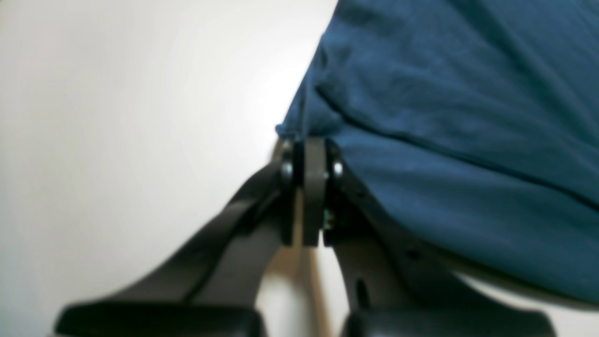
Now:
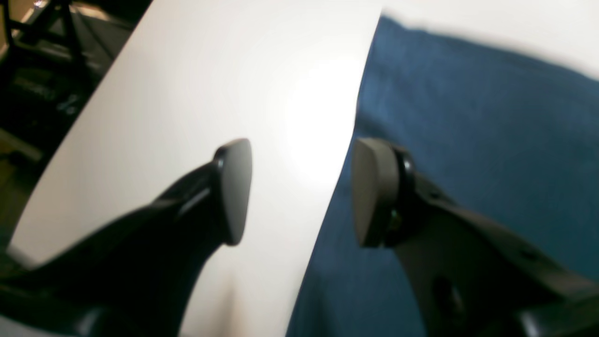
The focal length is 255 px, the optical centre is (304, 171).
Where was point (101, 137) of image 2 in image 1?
out of view
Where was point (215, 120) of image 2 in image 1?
[89, 167]
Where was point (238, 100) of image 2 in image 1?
[133, 129]
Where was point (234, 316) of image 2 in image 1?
out of view
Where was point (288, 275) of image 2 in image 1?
out of view
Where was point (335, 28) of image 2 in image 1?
[302, 11]
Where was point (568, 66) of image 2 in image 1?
out of view
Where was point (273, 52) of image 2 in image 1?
[198, 45]
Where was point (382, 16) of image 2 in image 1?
out of view
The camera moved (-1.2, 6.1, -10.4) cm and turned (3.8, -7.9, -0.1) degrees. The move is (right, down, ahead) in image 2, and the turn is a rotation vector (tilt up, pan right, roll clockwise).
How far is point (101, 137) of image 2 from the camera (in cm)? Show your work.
Same point in image 1: out of view, so can't triangulate
Depth ≈ 27.7 cm
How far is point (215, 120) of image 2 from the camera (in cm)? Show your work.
Same point in image 1: (89, 167)
Lens distortion: small
Without the rotation = (89, 167) rotated by (-3.8, 7.9, 0.1) degrees = (143, 183)
Parallax in x = 143 − 215 = -72 px
Pixels from centre = 143 − 304 = -161 px
Depth = (focal length × move right − pixels from centre × move ahead) ÷ parallax = (255 × (-1.2) − (-161) × (-10.4)) ÷ (-72) = (-306 − 1674.4) ÷ (-72) = -1980.4 ÷ (-72) = 27.5 cm
